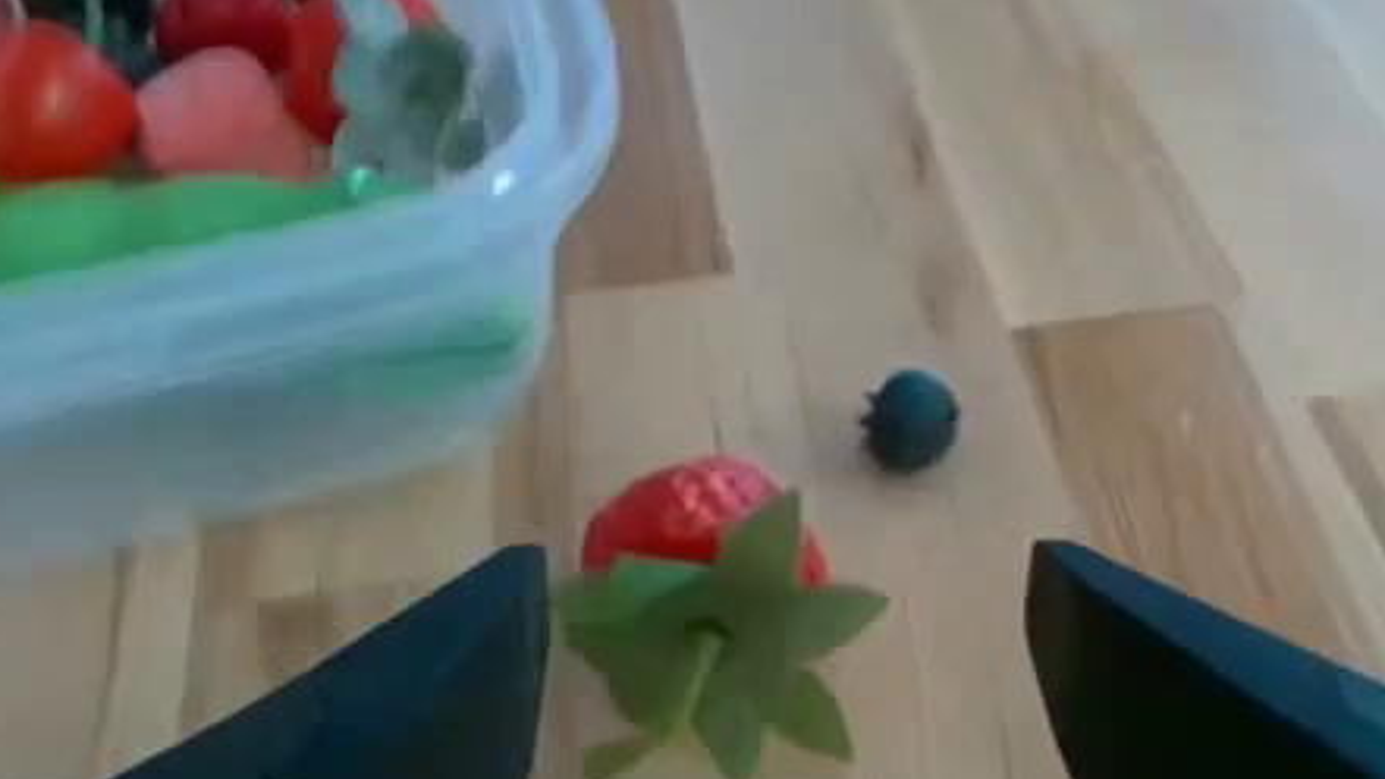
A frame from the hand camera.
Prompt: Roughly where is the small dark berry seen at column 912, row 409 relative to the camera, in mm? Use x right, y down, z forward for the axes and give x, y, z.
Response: (32, -1, 154)

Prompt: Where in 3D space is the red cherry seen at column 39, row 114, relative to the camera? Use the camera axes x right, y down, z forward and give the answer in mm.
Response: (-97, -44, 148)

